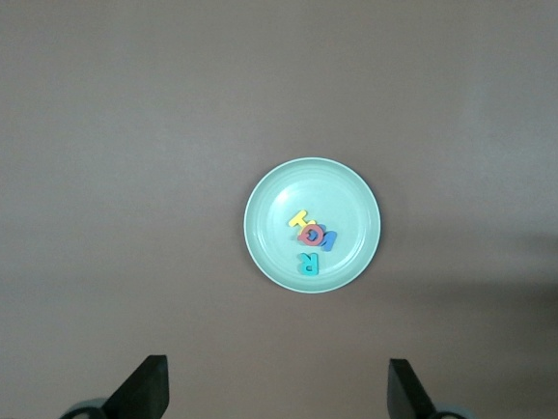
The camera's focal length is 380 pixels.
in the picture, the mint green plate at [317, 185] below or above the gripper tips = Above.
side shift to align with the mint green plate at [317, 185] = Right by 3.2 centimetres.
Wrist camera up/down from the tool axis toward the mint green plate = Up.
